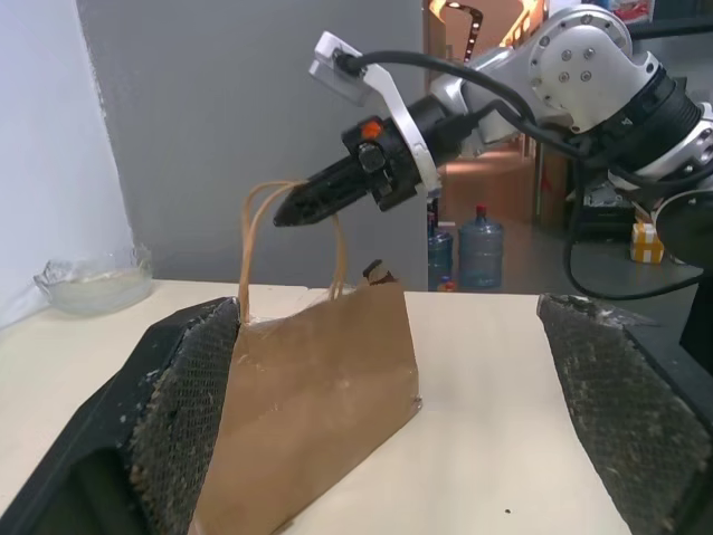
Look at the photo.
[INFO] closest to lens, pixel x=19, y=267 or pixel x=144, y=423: Pixel x=144, y=423
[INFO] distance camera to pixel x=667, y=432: 0.063 m
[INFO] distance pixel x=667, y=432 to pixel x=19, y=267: 0.807 m
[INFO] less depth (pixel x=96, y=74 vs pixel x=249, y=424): Pixel x=249, y=424
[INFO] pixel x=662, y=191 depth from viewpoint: 0.280 m
